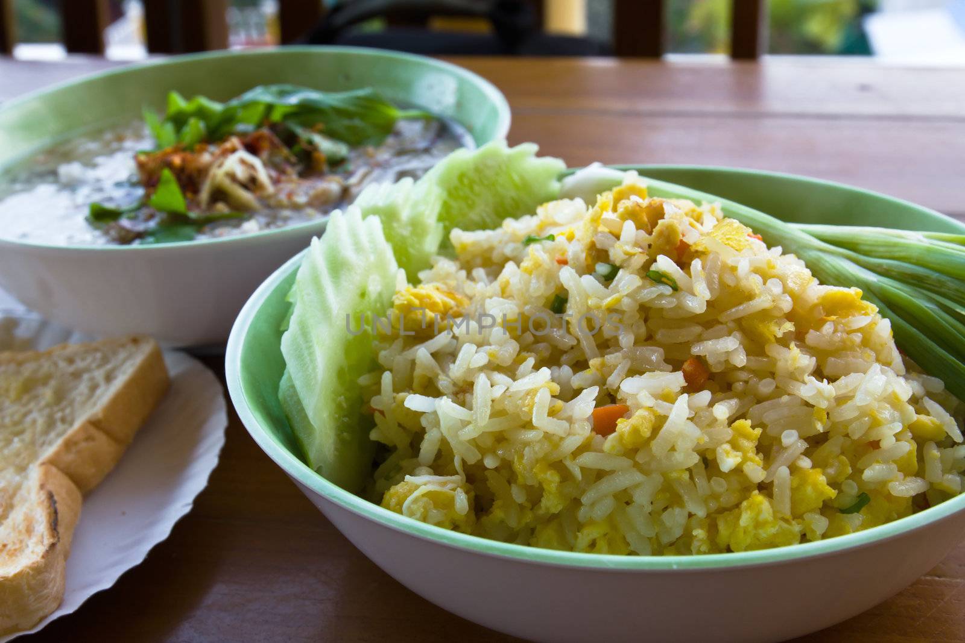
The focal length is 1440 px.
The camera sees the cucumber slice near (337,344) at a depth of 32.4 centimeters.
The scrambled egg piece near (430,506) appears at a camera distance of 29.8 centimeters.
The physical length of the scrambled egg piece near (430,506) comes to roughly 1.9 centimeters.
